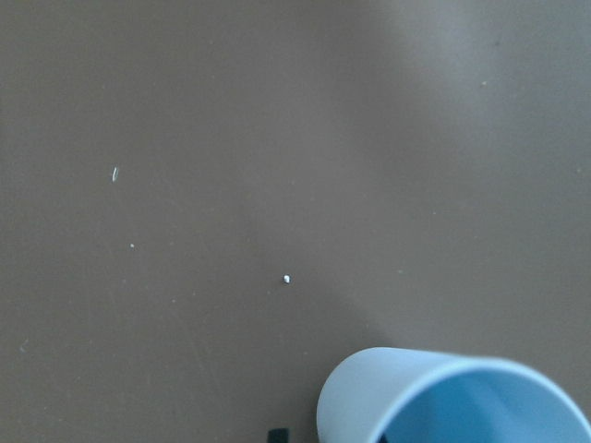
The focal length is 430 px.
What's the distance to pixel (x=435, y=173) from the camera position? In cm, please. Leave out the unit.
Answer:
21.1
Quick sanity check: pixel (x=388, y=330) more than 50cm out from the camera?
Answer:
Nope
what is distance of pixel (x=546, y=332) to the camera
In cm, please. Leave out the unit.
Answer:
19.8
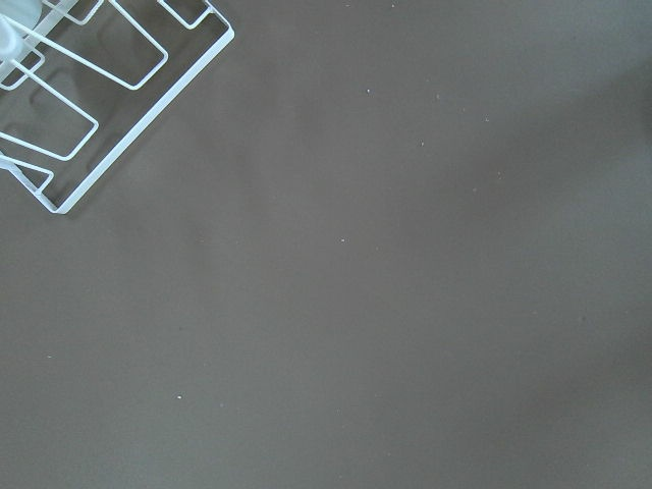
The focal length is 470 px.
What's the distance to pixel (x=425, y=272) from the camera position? In cm, please. Leave out the unit.
Answer:
40.3
Quick sanity check: pixel (x=454, y=410) more than 70cm out from the camera?
Answer:
Nope
what is distance of pixel (x=3, y=275) to the camera
In cm, please. Leave out the unit.
Answer:
42.1
